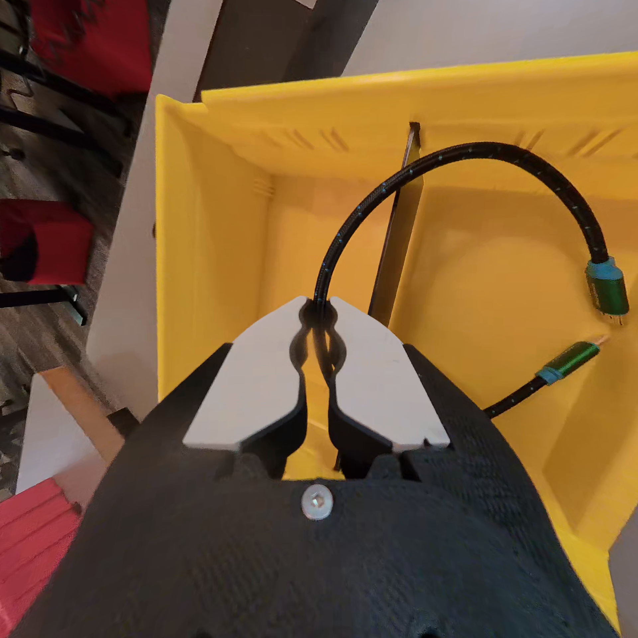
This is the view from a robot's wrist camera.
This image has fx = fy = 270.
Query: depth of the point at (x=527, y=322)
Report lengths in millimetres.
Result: 182 mm
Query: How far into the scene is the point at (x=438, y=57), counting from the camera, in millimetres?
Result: 178 mm
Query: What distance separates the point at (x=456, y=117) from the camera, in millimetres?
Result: 114 mm
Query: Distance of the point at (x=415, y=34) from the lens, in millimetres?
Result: 181 mm
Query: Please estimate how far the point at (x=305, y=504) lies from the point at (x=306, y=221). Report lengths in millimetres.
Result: 220 mm
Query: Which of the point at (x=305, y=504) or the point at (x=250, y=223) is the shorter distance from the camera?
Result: the point at (x=305, y=504)
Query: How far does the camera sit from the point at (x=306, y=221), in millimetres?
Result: 235 mm
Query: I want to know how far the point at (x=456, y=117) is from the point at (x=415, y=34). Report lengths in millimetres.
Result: 127 mm
